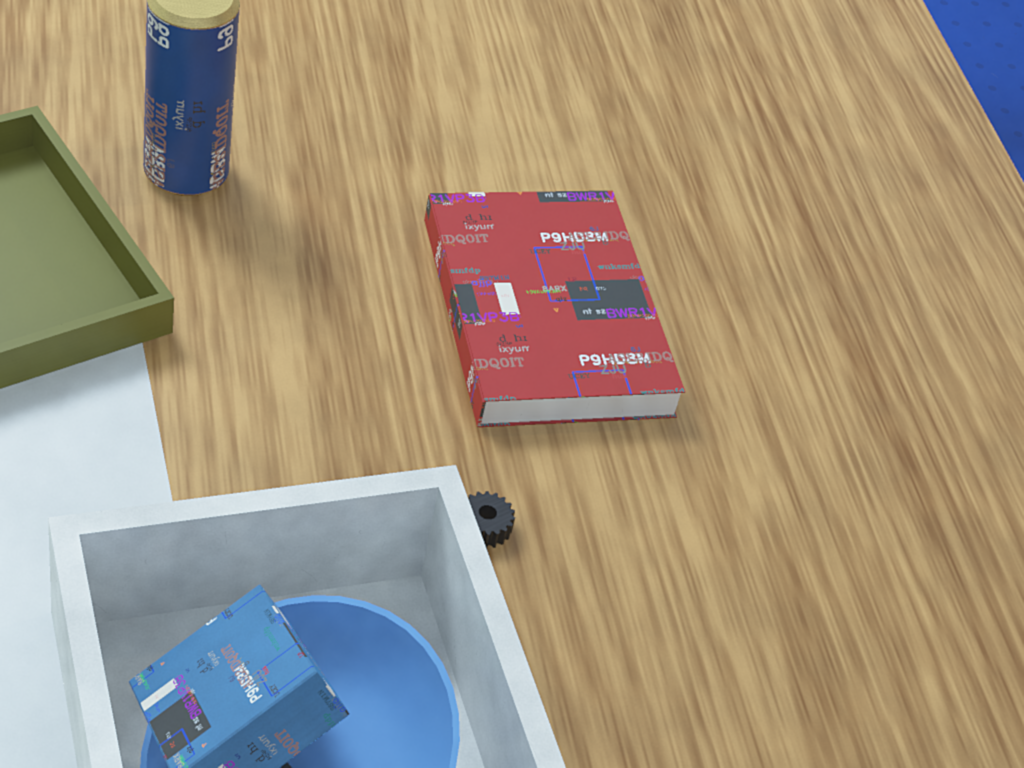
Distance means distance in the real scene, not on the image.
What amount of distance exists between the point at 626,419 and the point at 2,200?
39.7 centimetres

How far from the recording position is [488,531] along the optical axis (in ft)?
3.22

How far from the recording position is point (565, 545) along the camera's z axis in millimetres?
1000

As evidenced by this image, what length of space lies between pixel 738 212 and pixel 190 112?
0.37 m

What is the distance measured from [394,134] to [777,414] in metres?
0.32

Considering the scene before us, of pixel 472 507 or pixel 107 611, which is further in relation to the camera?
pixel 472 507

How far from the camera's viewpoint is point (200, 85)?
107.9 centimetres

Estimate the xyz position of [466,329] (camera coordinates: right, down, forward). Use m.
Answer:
(-0.026, -0.032, 1.070)

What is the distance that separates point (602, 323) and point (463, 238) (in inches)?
4.08

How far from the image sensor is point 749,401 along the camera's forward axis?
1099 millimetres

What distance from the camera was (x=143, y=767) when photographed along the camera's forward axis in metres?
0.83

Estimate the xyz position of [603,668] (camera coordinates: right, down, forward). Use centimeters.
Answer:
(4.7, 14.6, 94.8)

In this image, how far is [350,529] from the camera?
3.011 ft

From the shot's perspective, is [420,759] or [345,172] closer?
[420,759]

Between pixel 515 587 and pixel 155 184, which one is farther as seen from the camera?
pixel 155 184

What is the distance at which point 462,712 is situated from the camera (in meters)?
0.91

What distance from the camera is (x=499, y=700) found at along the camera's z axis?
855mm
